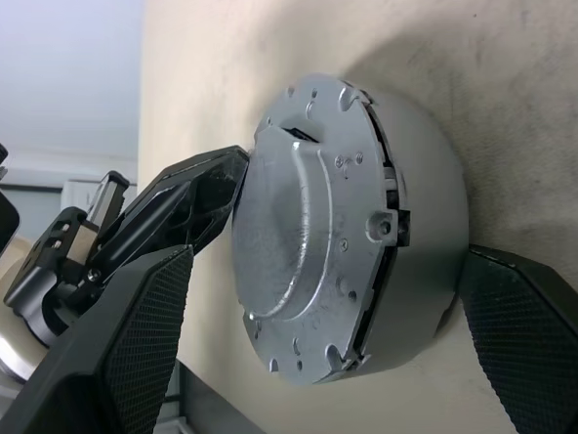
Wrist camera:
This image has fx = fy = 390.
Any idea how far the motor housing at (413,224) is from the point at (93,246)? A rough figure will do. Answer: 12 cm
Checking: how far is the point at (554,41) from my camera right now? A rough figure will do. Answer: 8 cm
How far do you reckon the point at (268,164) is from the point at (358,282)? A rough figure will do. Answer: 5 cm
How far is the point at (536,281) from the point at (317,330)? A rough figure will do. Answer: 5 cm
So how far away from us is the motor housing at (413,224) in this picture? A rough figure will do. Answer: 8 cm
